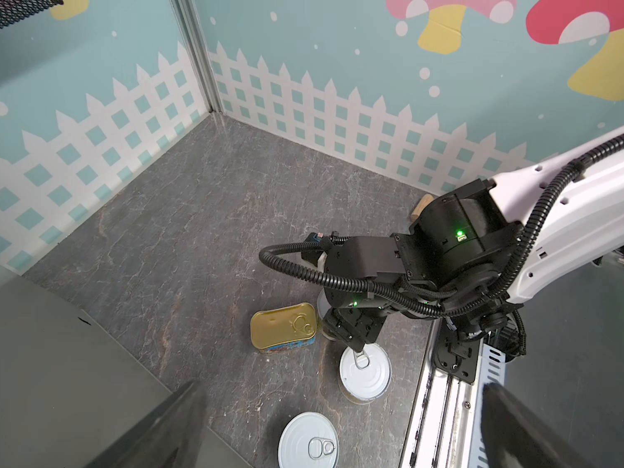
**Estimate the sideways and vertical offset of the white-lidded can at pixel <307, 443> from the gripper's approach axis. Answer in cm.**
4.0cm to the left, 28.1cm down

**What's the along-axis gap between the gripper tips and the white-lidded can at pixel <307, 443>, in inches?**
roughly 5.7in

